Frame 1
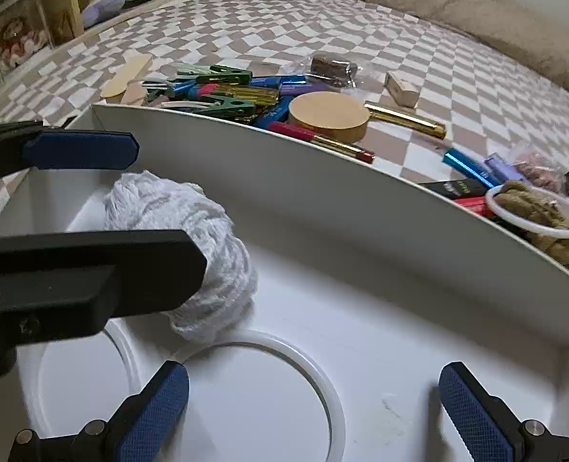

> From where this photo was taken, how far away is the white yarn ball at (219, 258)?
~9.4 centimeters
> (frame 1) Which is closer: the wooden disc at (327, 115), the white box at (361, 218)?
the white box
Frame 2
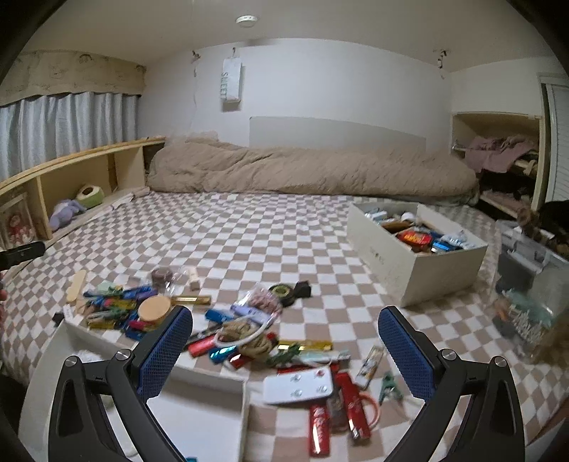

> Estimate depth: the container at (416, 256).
~32.4 centimeters
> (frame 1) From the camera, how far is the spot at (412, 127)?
~24.4 centimeters
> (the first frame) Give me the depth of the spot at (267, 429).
~9.6 centimeters
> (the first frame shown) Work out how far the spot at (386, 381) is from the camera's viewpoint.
~10.3 centimeters
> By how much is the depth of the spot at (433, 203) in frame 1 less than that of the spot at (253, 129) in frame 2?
112.6 centimeters
